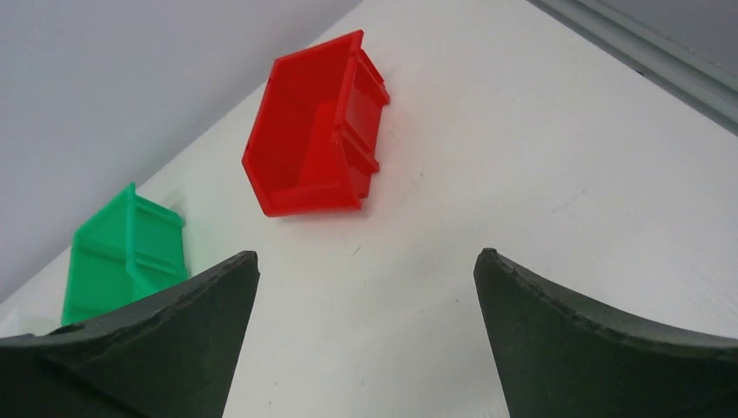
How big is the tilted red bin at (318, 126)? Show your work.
Real size ≈ 18.5 cm
Edge pixels: (302, 213), (330, 40)
Size in the image = sqrt((330 - 302)^2 + (213 - 40)^2) = 175 px
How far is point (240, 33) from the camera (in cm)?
56.7
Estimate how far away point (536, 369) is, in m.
0.094
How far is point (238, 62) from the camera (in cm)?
59.4
